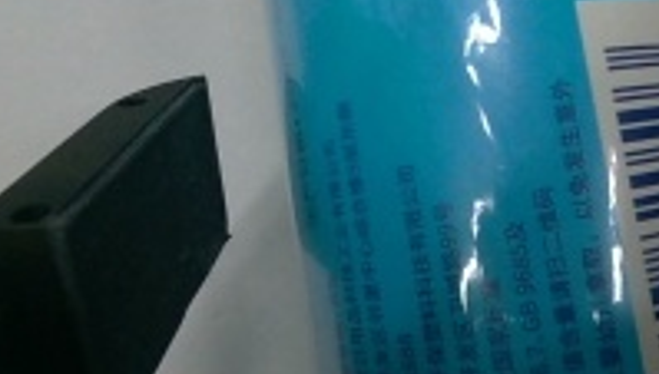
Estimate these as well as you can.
Now find how far the point seen at column 495, row 206 is from pixel column 163, row 67. Report lengths in millimeters. No need to be exact.
=> 84
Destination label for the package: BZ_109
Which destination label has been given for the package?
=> The package's destination label is BZ_109.
In terms of depth, which comes first from the camera: pixel column 269, row 64 or pixel column 183, row 226?
=> pixel column 183, row 226
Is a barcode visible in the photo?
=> Yes, at the right edge.
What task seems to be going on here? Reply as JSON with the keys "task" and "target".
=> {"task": "possibly approaching or handling a package", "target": "shiny blue package with printed text"}
what is distance of pixel column 481, row 4 to the camera
Report lengths in millimeters. No need to be exact.
=> 74
Can you tell how far the point seen at column 495, row 206 is from the camera (millimeters)? No need to be exact.
=> 73
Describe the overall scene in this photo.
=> A dark, angular piece, probably part of a gripper, juts in from the left over a pale surface. On the right is a shiny blue package printed with Chinese text, with a barcode at its right edge.
